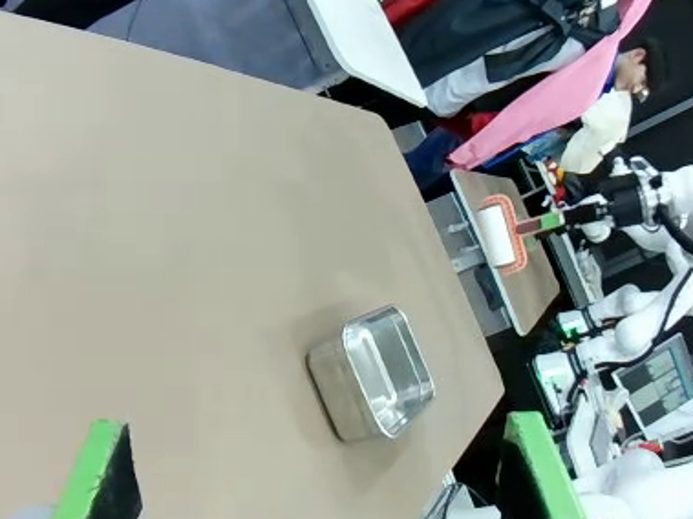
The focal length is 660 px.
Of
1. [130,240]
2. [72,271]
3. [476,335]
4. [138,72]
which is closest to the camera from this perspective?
[72,271]

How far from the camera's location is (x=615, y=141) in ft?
9.898

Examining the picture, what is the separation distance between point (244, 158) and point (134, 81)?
167 mm

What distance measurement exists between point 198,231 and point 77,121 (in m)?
0.155

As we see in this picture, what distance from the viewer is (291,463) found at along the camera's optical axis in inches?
23.04

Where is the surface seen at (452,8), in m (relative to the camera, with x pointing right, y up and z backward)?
(0.346, 0.802, -2.009)

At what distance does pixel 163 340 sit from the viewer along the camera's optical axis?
1.674 feet

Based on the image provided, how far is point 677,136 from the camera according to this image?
167.79 inches

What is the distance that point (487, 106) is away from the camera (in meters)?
2.229

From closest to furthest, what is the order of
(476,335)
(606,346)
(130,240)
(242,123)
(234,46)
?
(130,240)
(242,123)
(476,335)
(606,346)
(234,46)

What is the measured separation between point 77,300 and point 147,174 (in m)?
0.168

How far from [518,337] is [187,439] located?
184.3cm

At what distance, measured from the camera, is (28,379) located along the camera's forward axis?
383 mm

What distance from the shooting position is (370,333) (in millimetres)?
767

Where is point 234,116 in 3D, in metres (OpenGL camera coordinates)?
(-0.131, 0.170, -0.767)

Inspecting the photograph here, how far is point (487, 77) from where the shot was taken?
206.8cm

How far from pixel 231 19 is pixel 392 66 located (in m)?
1.610

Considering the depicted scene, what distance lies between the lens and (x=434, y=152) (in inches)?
92.13

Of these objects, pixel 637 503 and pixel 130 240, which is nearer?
pixel 130 240

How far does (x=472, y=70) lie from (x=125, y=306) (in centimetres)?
180.3

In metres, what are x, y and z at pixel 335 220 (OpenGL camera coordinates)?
(-0.014, 0.053, -0.890)

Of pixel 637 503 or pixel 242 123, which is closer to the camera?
pixel 242 123
